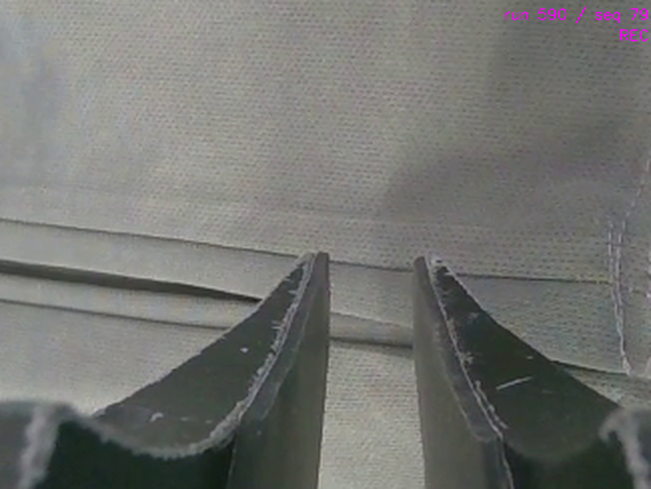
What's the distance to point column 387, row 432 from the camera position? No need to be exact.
196 millimeters
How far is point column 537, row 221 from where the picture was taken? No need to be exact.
165 millimeters
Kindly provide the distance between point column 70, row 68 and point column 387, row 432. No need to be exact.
124 millimeters
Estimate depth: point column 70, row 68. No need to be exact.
208 millimeters
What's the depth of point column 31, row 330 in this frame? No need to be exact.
242 millimeters
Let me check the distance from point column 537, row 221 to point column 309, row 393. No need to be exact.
80 millimeters
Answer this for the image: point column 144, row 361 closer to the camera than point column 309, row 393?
no
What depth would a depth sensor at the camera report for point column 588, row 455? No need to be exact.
39 millimeters
